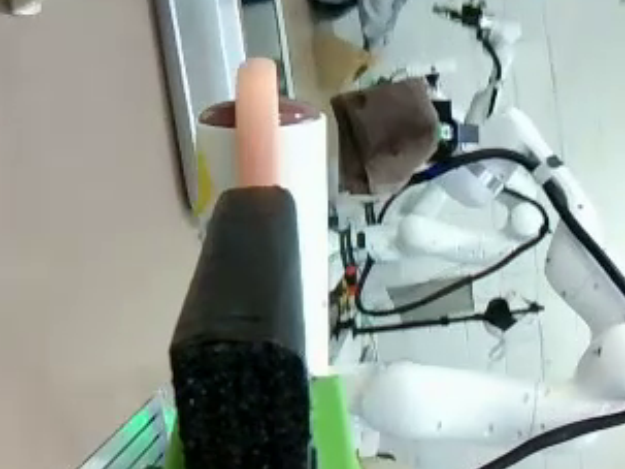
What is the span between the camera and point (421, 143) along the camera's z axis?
3.122 feet

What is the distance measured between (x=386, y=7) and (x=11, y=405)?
2.205 meters

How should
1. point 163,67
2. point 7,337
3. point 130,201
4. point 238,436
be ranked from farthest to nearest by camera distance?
point 163,67 > point 130,201 > point 7,337 > point 238,436

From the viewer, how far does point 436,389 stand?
105.7 centimetres

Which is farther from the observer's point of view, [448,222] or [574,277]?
[448,222]

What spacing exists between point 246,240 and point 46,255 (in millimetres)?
456

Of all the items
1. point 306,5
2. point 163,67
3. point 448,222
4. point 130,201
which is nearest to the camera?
point 130,201

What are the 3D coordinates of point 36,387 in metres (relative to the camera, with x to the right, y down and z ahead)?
(-0.200, 0.111, 0.507)

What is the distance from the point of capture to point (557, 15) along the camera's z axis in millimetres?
3731

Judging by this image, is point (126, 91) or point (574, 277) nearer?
point (126, 91)

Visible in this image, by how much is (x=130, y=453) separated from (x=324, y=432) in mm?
569

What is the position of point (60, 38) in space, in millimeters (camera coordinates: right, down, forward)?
(-214, -169, 597)

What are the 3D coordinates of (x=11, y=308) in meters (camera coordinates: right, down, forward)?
(-0.209, 0.052, 0.488)

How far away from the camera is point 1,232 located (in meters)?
0.486

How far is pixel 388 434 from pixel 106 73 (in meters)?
0.671

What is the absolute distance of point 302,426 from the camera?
0.335ft

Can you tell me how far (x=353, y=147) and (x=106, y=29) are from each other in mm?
384

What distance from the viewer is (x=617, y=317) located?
42.33 inches

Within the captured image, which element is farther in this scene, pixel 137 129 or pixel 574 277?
pixel 574 277

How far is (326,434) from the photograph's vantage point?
131 millimetres

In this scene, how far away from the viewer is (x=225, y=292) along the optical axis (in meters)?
0.114

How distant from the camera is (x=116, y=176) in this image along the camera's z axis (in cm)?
68.5

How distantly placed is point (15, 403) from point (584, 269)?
35.48 inches
